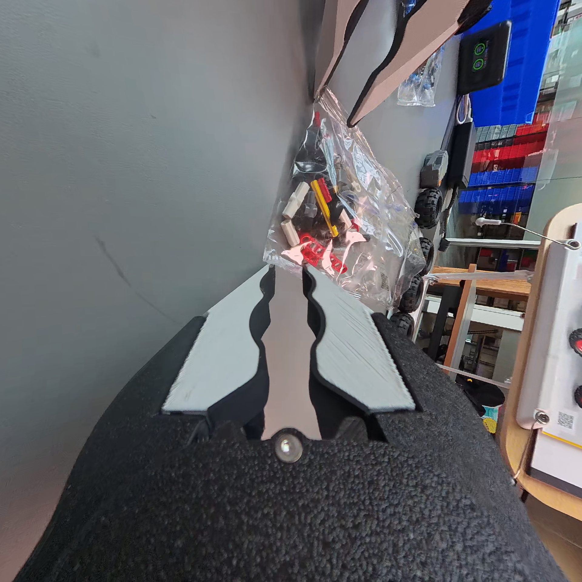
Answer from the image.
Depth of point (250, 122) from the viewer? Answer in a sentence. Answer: The distance from the camera to point (250, 122) is 12.6 centimetres.
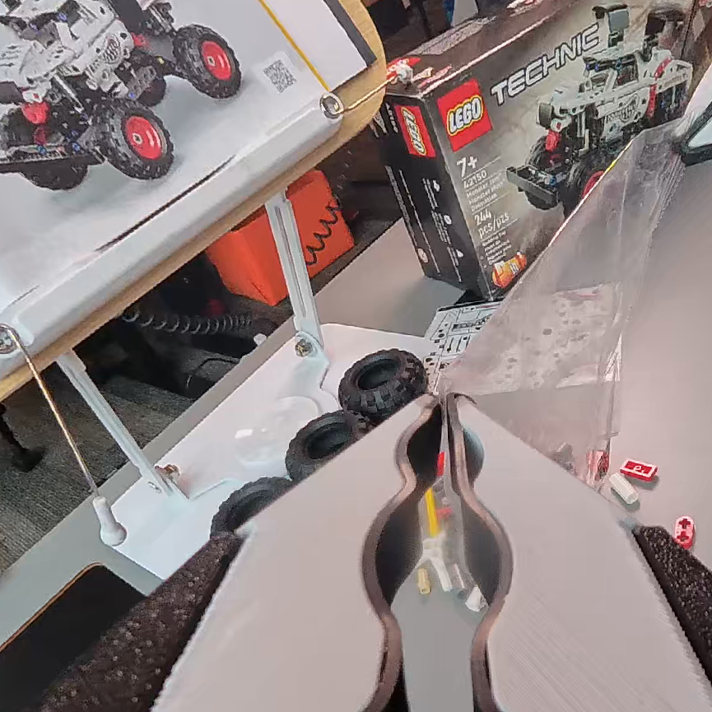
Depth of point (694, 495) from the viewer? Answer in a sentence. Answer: The distance from the camera to point (694, 495) is 27.8 centimetres.
